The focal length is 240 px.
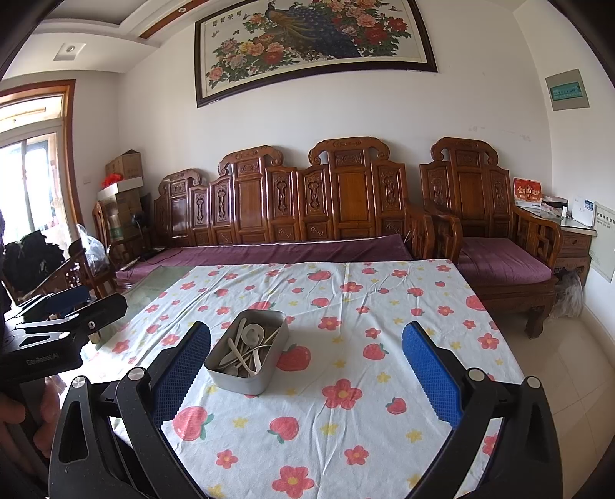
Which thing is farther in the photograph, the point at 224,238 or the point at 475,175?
the point at 224,238

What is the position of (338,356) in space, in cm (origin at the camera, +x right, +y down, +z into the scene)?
(6.5, 20.0, 45.5)

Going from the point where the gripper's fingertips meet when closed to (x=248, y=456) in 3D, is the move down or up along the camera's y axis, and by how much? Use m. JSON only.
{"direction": "down", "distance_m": 0.264}

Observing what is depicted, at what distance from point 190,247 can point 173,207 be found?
434mm

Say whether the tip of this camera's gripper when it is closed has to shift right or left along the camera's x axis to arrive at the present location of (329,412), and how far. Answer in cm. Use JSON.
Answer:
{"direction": "right", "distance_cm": 3.7}

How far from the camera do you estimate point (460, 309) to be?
1.700ft

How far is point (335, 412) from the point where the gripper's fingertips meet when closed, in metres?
0.301

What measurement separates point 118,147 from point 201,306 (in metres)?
2.485

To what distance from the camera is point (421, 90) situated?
112.3 cm

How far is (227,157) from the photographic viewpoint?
1575 millimetres

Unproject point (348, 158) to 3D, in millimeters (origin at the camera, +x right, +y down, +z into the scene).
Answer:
(270, -636, 1391)

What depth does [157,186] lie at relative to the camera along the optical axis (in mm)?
1842

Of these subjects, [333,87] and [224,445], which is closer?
[224,445]

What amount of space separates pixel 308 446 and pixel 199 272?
857 mm

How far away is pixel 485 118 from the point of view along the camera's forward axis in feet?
3.451

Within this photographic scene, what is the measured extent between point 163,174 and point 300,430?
87.58 inches

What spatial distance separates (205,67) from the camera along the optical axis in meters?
1.317

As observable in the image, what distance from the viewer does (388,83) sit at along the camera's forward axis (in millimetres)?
1163

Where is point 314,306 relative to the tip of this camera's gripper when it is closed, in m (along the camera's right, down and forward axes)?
(0.021, 0.092, 0.511)

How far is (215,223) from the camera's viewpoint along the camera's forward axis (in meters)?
1.704

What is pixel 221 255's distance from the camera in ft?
4.800

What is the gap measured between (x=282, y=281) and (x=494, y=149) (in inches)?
65.09

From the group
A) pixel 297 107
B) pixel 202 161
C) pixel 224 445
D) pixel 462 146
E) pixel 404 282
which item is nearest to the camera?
pixel 224 445

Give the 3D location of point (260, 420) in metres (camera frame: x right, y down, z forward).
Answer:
(-0.077, 0.272, 0.327)

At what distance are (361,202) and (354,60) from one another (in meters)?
1.007

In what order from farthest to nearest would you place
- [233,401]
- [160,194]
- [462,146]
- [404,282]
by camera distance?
[160,194] → [462,146] → [404,282] → [233,401]

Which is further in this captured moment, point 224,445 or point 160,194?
point 160,194
